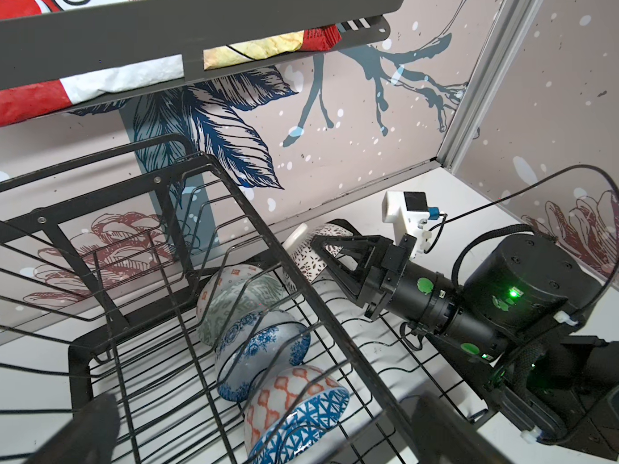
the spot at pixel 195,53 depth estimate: 0.20 m
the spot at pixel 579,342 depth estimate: 0.29 m
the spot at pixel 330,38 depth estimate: 0.26 m
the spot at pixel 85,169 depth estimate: 0.35 m
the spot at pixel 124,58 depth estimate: 0.17 m
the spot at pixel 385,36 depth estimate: 0.30 m
